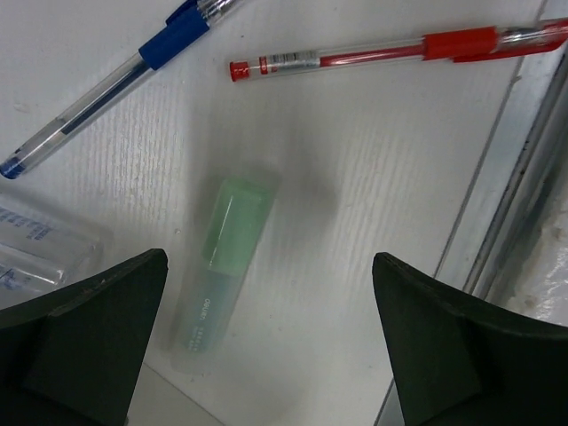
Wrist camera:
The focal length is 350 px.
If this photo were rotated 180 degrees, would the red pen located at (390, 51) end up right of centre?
no

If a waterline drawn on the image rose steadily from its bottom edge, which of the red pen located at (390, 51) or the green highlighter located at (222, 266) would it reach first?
the green highlighter

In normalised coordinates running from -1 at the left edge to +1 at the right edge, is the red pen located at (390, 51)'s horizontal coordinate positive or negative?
positive

